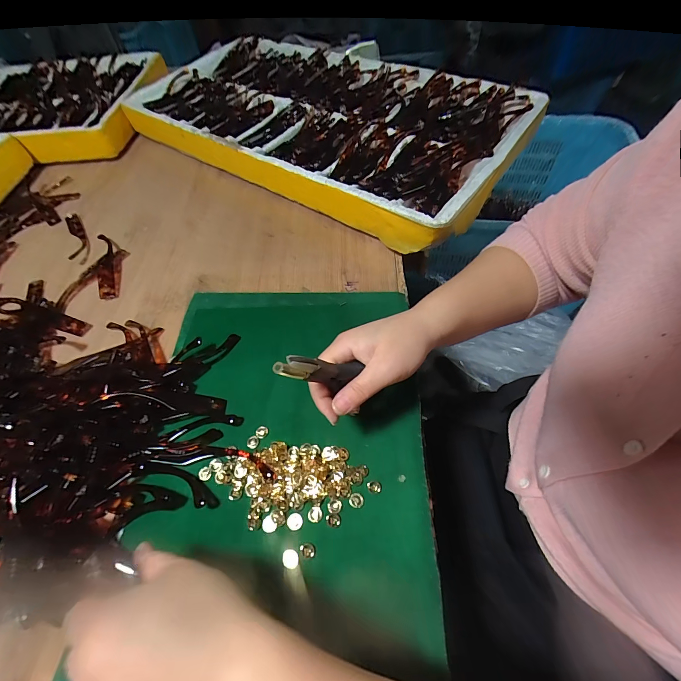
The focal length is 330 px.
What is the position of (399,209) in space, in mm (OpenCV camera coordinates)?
(73, -163, 407)

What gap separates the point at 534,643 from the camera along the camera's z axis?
0.32 meters

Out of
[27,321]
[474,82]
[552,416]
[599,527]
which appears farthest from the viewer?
[474,82]

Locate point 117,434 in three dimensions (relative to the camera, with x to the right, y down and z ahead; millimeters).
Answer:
(-222, 94, 325)

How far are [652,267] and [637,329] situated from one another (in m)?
0.04

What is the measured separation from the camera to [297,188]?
1.617 feet

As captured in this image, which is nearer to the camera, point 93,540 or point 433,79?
point 93,540

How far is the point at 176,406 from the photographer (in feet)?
1.12

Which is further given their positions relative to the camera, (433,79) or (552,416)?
(433,79)

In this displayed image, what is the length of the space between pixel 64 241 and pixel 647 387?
744 mm

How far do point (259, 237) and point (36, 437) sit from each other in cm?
35.3

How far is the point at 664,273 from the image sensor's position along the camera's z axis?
19.1cm

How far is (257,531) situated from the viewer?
286 mm

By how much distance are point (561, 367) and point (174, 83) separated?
0.91 meters

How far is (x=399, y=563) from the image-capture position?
0.26m

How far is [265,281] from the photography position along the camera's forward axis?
0.45 metres

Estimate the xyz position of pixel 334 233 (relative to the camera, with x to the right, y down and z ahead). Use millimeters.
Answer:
(-9, -161, 489)

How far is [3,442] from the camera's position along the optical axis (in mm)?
322

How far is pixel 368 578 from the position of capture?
26.2 cm

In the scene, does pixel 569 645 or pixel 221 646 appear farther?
pixel 569 645

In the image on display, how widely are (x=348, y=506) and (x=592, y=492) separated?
0.596 feet

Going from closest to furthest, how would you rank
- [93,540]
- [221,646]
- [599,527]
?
[221,646] < [599,527] < [93,540]

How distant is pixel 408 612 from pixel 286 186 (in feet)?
1.74
